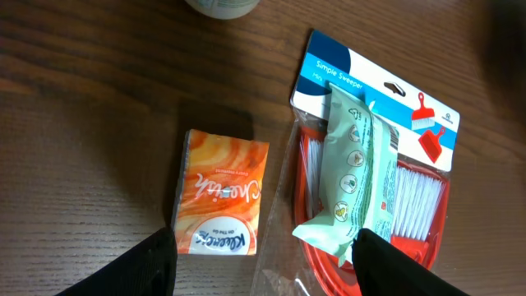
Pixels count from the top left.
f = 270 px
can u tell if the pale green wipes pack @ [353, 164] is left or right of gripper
Right.
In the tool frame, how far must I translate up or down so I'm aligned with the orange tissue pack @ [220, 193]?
Down 23 mm.
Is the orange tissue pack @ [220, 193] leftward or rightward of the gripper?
Left.
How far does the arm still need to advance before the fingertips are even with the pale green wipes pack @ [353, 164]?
90 mm.
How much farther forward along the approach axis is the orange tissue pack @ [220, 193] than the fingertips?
61 mm.
